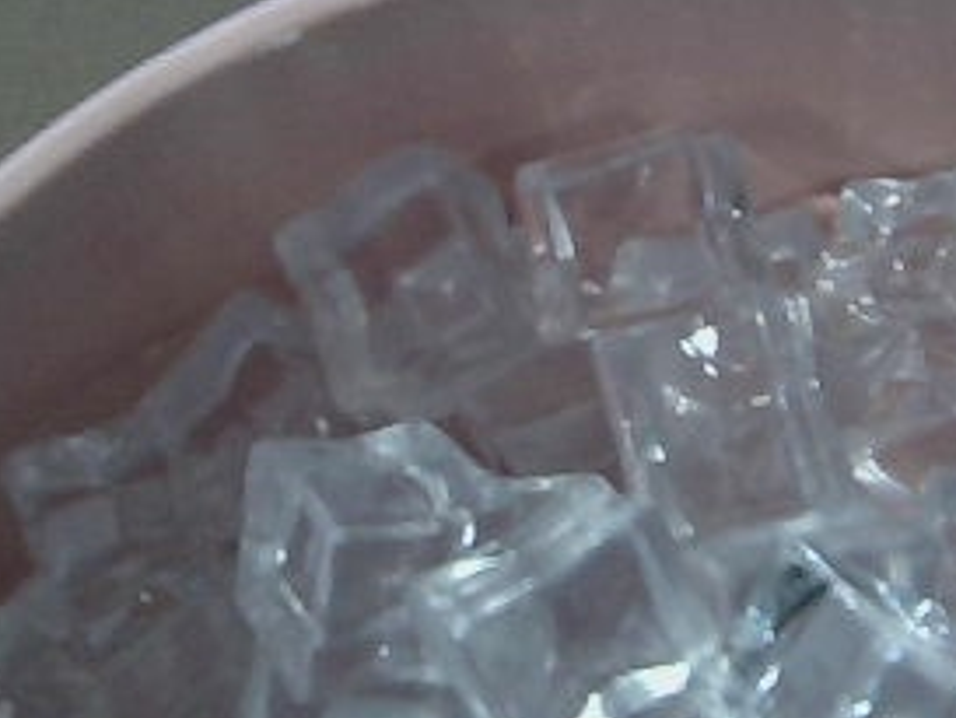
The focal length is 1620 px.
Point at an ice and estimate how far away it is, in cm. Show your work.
Position in the image: (407, 267)
Endpoints: (368, 171), (458, 403)
Span in pixels = √((458 - 368)² + (403 - 171)²) = 249 px
Physical span ≈ 2.9 cm
Distance from the camera = focal length × physical span / span in pixels = 1620 × 2.9 / 249 = 18.9 cm
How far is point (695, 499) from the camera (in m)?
0.176
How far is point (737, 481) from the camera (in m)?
0.178
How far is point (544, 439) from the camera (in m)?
0.185
